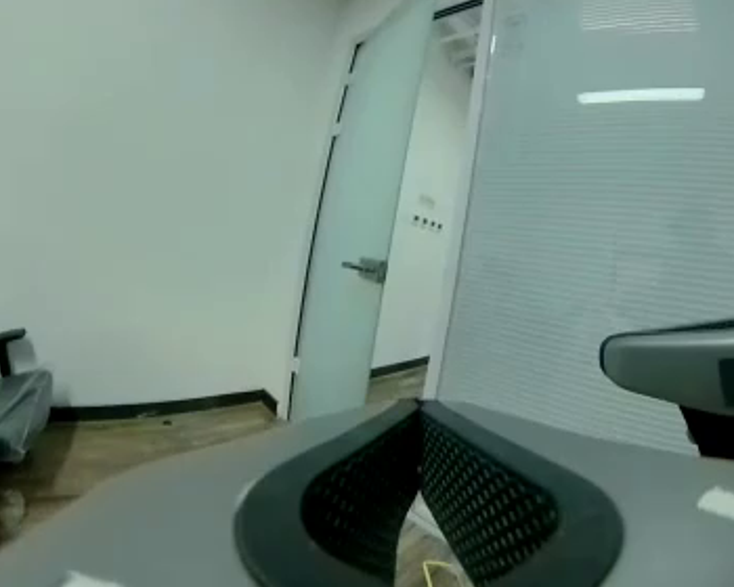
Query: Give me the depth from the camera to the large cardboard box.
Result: I can't spot any large cardboard box.
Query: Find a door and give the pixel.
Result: (x=374, y=219)
